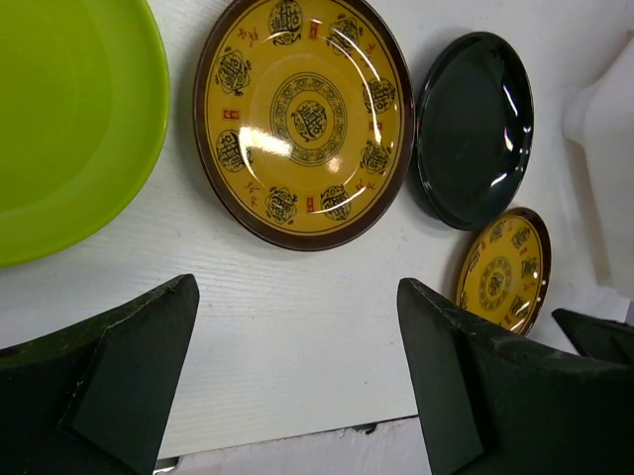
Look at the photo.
Suppose you drive the end effector forward by 10 centimetres. Would you still come up short of the black plate at (474, 139)? -> Yes
Which way is the black plate at (474, 139) from the fingertips, left or right, and how far? Roughly is fine. Write numbers in words. -> Fourteen centimetres to the right
what's the forward distance to the lime green plate at (84, 78) from the fingertips along the tool axis
Roughly is fine. Write numbers in words. -> Eight centimetres
Tell me the gap between the fingertips and the amber patterned plate at (304, 101). Roughly is fine. Write numbers in words. -> Thirteen centimetres
Which way is the lime green plate at (84, 78) from the fingertips, left or right, and how far? Roughly is fine. Write numbers in words. -> Nine centimetres to the left
